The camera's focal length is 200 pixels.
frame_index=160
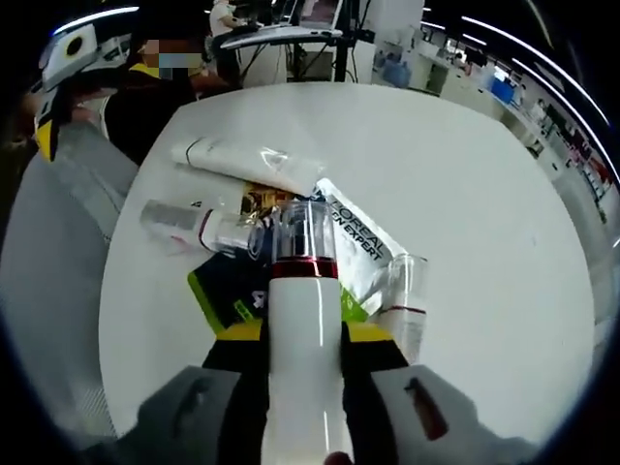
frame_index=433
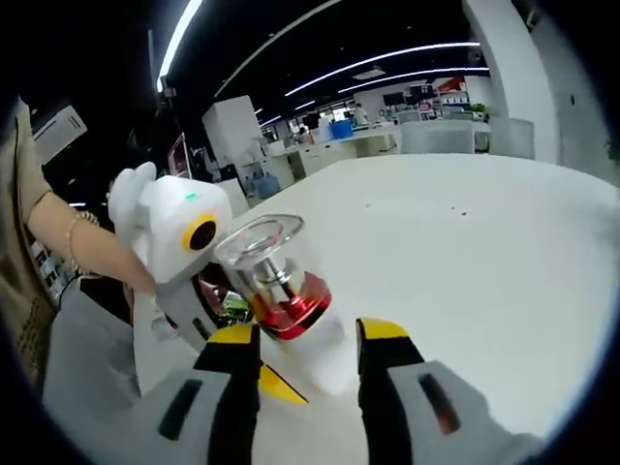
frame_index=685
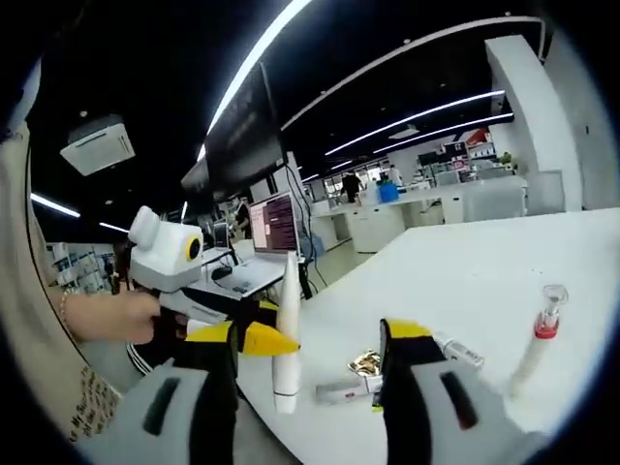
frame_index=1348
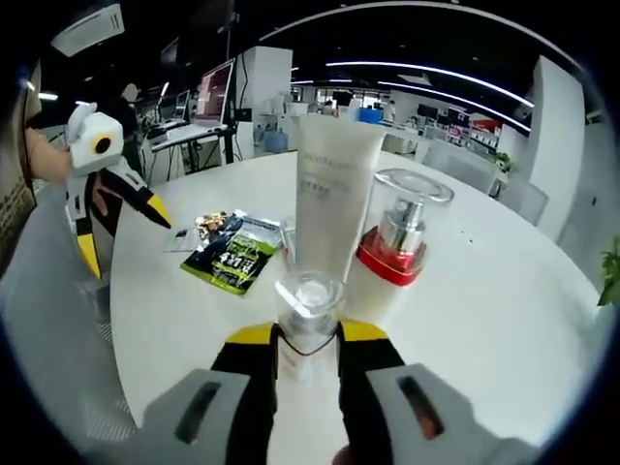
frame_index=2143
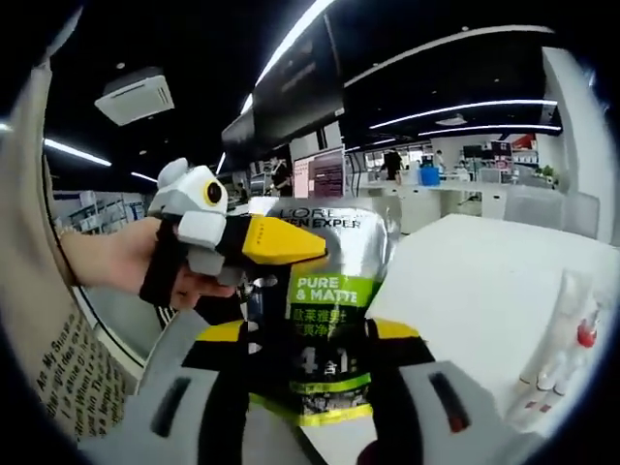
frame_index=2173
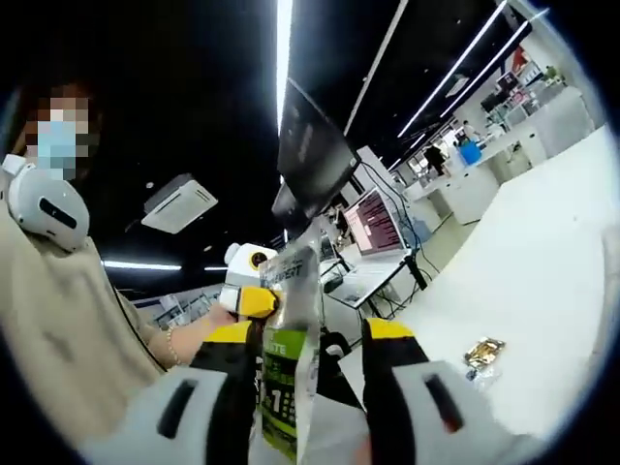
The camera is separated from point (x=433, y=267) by 210.3 cm.
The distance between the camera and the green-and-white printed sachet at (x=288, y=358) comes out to 10.3 cm.
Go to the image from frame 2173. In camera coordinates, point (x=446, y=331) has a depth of 32.3 cm.
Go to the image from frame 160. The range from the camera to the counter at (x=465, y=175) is 22.8 cm.
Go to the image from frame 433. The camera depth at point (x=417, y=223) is 34.5 cm.
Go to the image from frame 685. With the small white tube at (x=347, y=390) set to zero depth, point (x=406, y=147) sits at 460.8 cm.
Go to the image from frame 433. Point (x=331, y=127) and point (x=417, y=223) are 270.0 cm apart.
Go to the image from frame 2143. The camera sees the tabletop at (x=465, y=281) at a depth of 38.7 cm.
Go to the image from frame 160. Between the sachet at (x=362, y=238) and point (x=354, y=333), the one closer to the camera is point (x=354, y=333).
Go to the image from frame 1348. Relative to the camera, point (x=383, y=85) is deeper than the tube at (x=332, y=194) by 434.9 cm.
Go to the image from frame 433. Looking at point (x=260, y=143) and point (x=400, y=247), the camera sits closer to point (x=400, y=247).
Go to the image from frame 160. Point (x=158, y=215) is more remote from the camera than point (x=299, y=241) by 3.4 cm.
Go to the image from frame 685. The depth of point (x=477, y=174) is 303.2 cm.
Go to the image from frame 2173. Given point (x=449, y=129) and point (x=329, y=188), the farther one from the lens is point (x=449, y=129).
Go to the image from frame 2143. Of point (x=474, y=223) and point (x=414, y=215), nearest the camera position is point (x=474, y=223).
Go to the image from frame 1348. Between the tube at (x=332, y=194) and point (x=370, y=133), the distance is 4.3 cm.
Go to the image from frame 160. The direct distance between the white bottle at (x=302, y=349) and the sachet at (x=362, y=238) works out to 10.8 cm.
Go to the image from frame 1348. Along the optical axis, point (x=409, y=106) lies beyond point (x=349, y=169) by 430.7 cm.
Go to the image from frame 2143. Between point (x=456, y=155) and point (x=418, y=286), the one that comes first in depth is point (x=418, y=286).
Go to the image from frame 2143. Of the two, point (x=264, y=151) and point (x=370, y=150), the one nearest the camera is point (x=264, y=151).
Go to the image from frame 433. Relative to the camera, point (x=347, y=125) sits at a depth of 255.9 cm.
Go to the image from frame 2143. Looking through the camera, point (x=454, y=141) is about 430.5 cm away.
